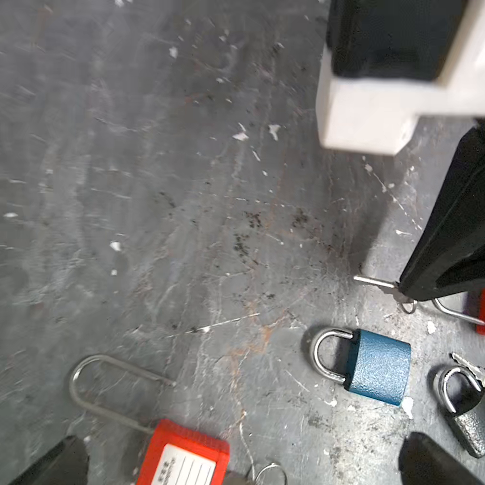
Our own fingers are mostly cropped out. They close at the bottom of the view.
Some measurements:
Input: What distance lies between the lock near (481, 426) and the tips of the gripper? Roughly is fine. Spell it out.
Output: Nineteen centimetres.
Input: What is the forward (approach-axis) distance from the jaw tips to the blue padlock near (375, 378)? Roughly is fine. Spell it out.
Output: Nine centimetres.
Input: Is the blue padlock near (375, 378) on the left or right of the gripper as seen in the photo?
Output: Right.
